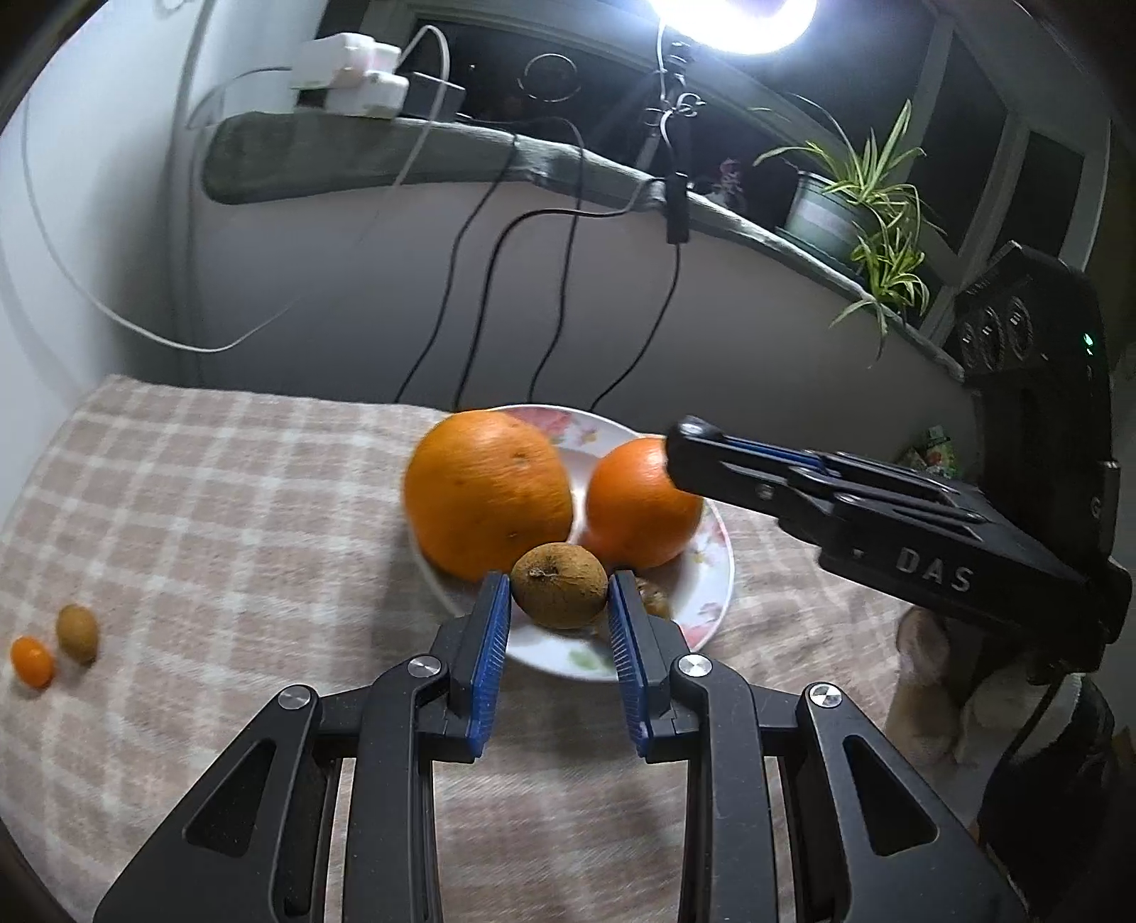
Guess how far the brown round fruit at (558, 581) is from the lens. (Unit: mm) Answer in JSON.
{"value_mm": 114}

the brown round fruit at (558, 581), width
(Unit: mm) Answer in JSON.
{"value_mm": 26}

